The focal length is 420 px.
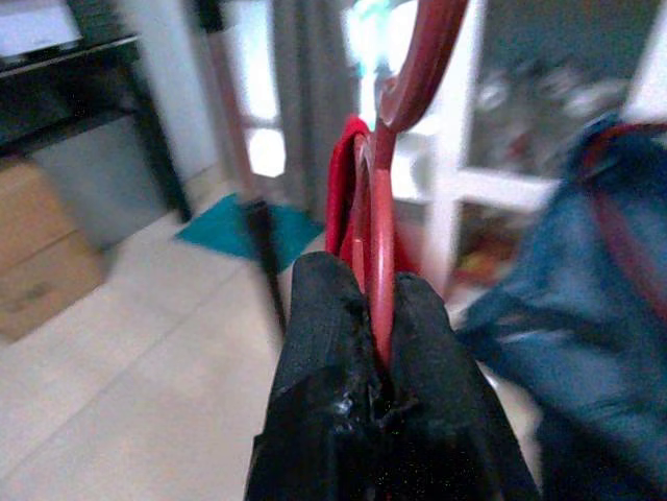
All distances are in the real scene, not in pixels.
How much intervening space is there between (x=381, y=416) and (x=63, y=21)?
4.808 feet

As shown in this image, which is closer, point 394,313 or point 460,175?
point 394,313

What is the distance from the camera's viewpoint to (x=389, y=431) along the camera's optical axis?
60 millimetres

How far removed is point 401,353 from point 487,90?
0.813m

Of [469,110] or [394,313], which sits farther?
[469,110]

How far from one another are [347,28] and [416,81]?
111.7cm

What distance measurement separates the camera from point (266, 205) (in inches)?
13.38

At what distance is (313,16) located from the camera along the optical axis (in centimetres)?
103.8

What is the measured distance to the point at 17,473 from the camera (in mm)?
928

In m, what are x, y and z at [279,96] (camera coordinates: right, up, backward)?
(-0.151, 0.435, -1.222)

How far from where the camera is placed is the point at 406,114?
70mm

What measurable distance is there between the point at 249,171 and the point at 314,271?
9.75 inches

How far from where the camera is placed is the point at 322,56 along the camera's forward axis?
1086mm

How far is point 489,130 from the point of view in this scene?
0.819 m

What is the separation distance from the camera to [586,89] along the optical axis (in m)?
0.726

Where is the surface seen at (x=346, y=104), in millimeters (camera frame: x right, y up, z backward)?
(39, 386, -1149)

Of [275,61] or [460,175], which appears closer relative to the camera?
[460,175]

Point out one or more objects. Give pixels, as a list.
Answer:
- red hanger (383,225)
